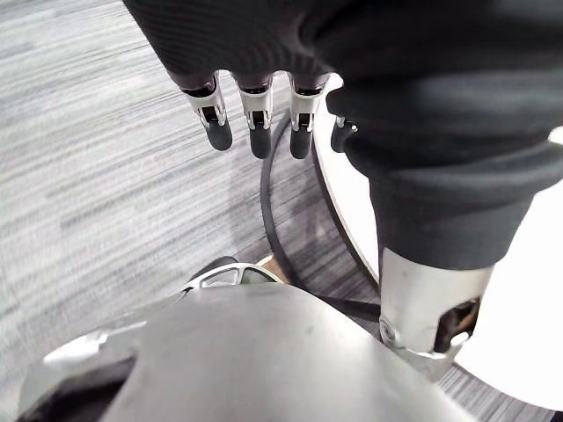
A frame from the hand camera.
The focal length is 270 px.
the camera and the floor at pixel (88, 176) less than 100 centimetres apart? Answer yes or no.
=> Yes
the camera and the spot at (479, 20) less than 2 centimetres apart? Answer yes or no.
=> No
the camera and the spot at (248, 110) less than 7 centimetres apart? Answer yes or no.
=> No
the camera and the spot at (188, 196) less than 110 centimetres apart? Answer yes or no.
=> Yes
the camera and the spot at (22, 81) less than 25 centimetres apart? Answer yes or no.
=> No
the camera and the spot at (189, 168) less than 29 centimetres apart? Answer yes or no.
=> No
